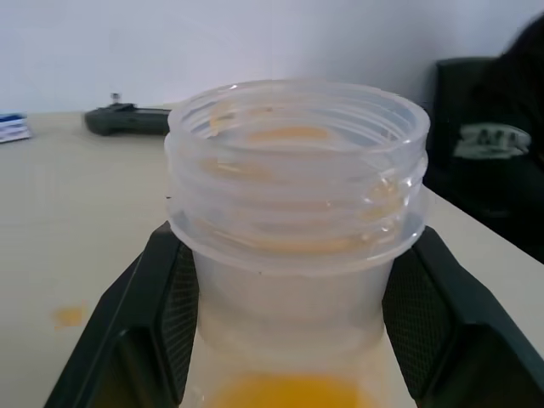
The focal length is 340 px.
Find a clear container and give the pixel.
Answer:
(297, 137)

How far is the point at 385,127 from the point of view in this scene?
7.5cm

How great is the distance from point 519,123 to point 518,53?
153mm

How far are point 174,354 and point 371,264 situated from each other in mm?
41

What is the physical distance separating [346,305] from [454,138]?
0.888 metres

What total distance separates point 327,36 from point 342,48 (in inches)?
2.11

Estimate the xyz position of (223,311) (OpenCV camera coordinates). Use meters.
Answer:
(-0.010, 0.024, 0.073)

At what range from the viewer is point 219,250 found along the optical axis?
2.52 inches

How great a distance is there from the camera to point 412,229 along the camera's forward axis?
6.8 centimetres

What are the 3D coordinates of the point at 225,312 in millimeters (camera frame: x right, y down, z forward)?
(-9, 24, 73)

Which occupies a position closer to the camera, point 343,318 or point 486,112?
point 343,318

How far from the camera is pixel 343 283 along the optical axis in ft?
0.213

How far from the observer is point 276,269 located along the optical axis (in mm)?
62

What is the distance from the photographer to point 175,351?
6.3 centimetres

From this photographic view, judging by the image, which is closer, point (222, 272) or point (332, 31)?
point (222, 272)

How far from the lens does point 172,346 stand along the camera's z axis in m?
0.061

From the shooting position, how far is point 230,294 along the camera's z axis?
0.069 meters
